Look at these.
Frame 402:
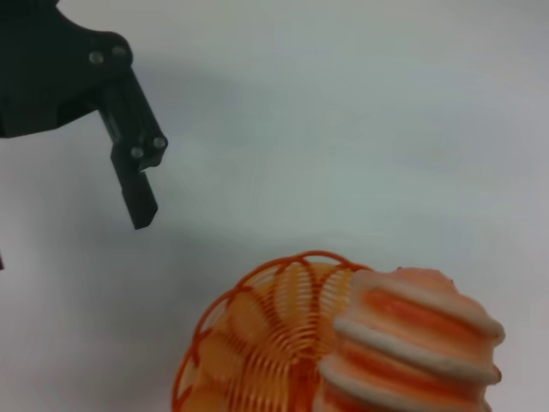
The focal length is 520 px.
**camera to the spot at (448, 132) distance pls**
Roughly 17 inches.

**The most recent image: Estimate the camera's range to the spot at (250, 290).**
Its depth is about 12 inches.

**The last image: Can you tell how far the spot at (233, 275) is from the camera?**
The camera is 13 inches from the spot at (233, 275).

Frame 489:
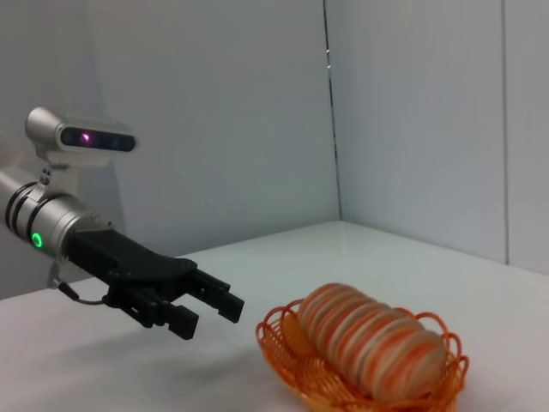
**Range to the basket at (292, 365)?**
The depth is 17 inches.

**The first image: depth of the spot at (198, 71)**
Close to 17 inches.

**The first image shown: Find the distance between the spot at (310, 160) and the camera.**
It's about 16 inches away.

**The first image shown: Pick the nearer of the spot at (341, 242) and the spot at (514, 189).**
Going with the spot at (341, 242).

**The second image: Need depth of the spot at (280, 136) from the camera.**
Approximately 38 inches.

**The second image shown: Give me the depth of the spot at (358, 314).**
16 inches, roughly.

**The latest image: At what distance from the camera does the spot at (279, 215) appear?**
The spot at (279, 215) sits about 40 inches away.

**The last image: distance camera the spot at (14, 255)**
Approximately 49 inches.

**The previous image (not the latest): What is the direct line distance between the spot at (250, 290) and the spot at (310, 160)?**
Roughly 5 inches in a straight line.

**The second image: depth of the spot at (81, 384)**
That's 19 inches.

